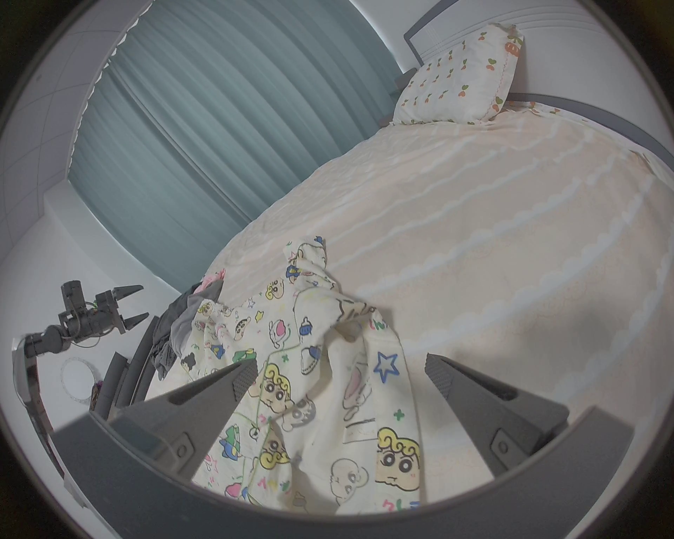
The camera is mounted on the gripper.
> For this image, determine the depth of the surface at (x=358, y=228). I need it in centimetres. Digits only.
30.9
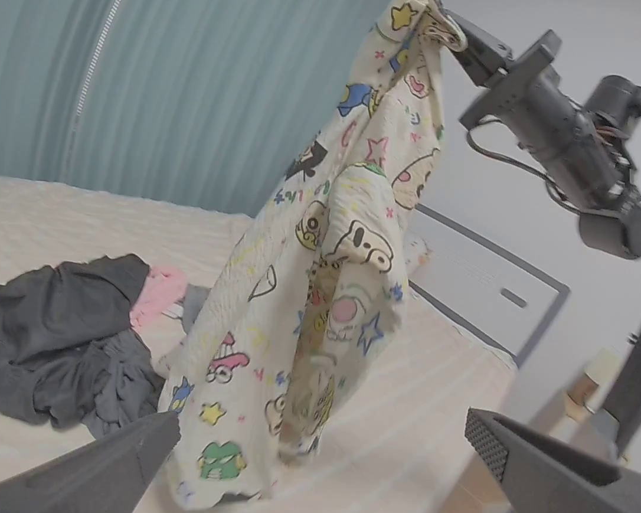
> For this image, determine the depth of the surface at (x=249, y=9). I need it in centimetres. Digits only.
130.1
